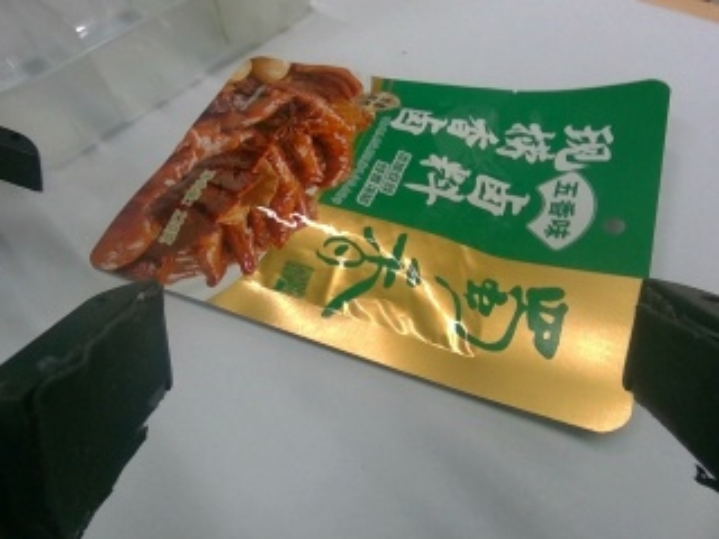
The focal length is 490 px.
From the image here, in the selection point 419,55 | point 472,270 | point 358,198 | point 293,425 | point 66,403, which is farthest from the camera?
point 419,55

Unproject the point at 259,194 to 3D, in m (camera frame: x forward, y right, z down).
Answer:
(0.221, -0.045, -0.034)

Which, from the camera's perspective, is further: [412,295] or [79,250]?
[79,250]

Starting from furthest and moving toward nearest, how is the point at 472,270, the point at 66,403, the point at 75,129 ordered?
the point at 75,129 → the point at 472,270 → the point at 66,403

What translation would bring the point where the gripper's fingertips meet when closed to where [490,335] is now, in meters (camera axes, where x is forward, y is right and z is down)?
(0.064, 0.040, 0.015)

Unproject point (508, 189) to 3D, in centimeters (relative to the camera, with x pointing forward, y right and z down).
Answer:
(21.3, 6.5, -3.5)

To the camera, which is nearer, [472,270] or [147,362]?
[147,362]

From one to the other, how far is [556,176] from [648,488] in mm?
124

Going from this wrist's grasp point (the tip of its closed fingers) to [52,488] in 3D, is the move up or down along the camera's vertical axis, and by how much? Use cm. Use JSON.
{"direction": "down", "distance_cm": 1.9}

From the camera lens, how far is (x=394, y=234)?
0.20 metres

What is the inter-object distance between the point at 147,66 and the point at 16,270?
0.417 feet

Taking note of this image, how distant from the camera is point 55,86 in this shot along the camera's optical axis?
234 millimetres

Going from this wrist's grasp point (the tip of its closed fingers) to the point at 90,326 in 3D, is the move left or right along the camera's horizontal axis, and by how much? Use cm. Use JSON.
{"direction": "left", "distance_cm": 4.8}

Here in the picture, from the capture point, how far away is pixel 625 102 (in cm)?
22.2

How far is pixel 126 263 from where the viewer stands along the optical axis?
0.21 m

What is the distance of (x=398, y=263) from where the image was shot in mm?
194

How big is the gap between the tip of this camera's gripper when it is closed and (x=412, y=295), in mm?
76

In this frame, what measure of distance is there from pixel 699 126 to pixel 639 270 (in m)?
0.11

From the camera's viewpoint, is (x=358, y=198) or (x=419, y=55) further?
(x=419, y=55)

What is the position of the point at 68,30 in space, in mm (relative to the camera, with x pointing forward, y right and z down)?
(341, -206, -170)

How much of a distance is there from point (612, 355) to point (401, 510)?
86 mm

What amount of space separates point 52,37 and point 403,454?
366 mm

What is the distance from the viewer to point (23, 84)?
22.4 cm

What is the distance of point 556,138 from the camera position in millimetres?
223

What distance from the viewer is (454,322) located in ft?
0.59

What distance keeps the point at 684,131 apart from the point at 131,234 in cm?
26.6

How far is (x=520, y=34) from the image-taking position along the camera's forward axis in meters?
0.30
